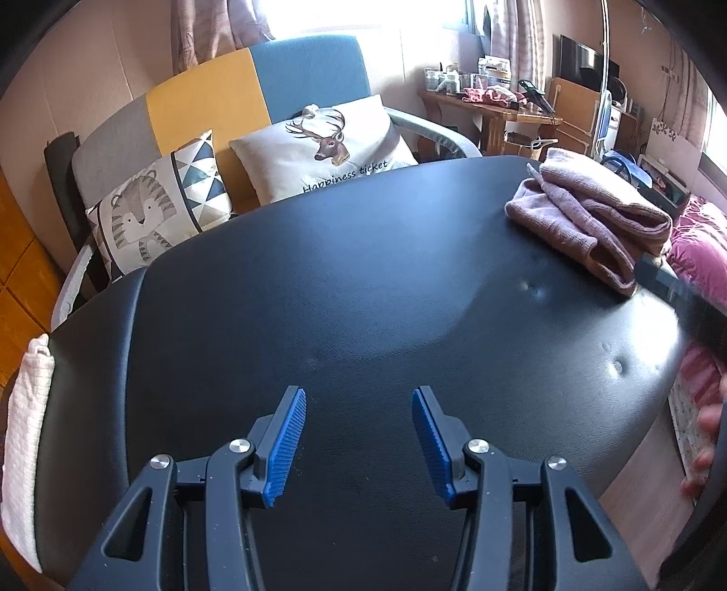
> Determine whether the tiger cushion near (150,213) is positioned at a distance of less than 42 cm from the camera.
no
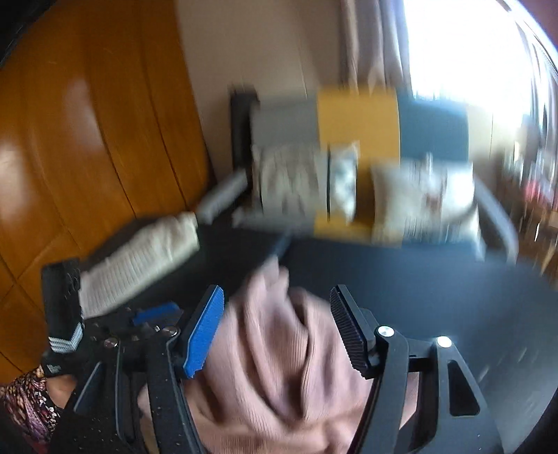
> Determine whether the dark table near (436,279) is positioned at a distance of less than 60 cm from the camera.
yes
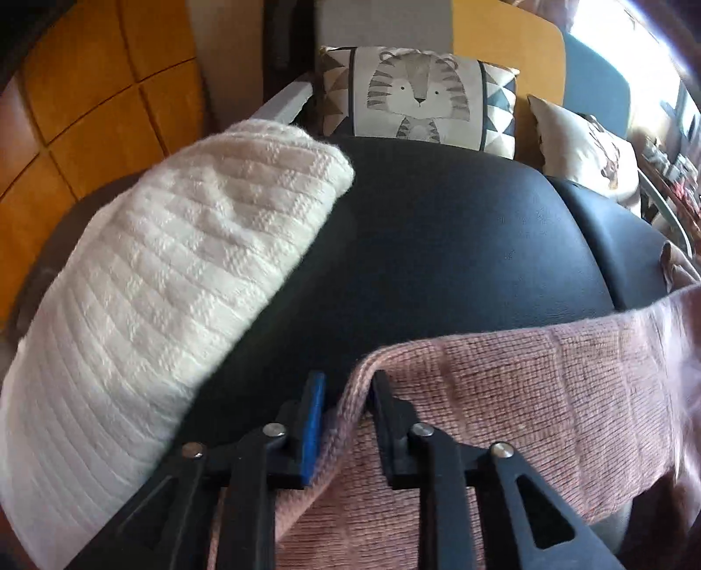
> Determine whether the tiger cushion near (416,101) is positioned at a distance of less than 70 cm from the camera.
yes
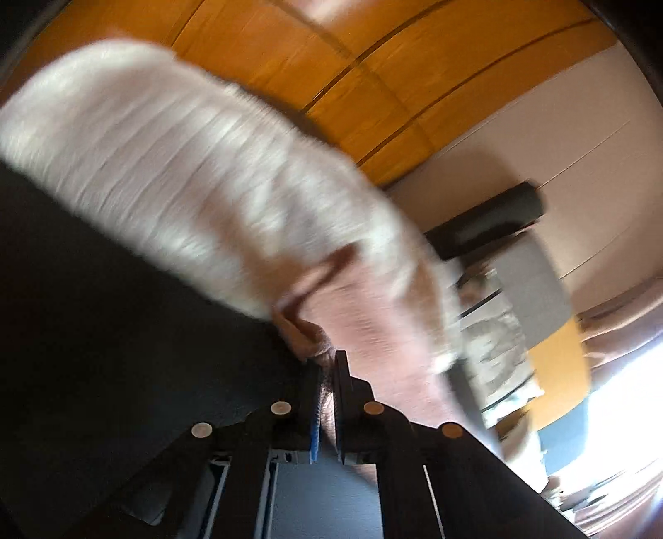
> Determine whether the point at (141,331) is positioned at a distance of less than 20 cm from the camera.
yes
